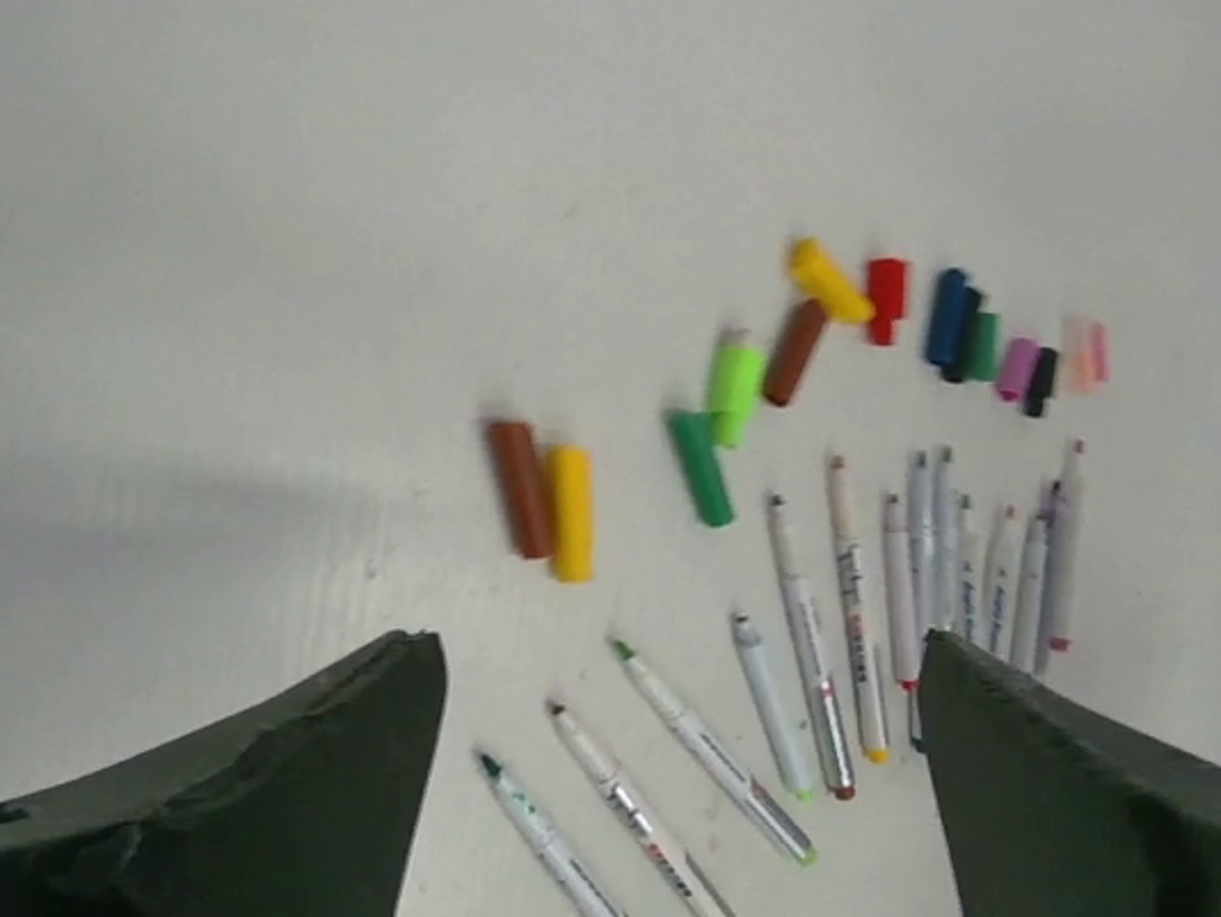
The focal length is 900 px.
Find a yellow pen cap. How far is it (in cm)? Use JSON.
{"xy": [570, 465], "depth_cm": 27.2}
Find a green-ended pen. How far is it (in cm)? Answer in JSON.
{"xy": [565, 865], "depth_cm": 28.7}
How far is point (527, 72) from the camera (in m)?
0.264
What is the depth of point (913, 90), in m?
0.378
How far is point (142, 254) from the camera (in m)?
0.205
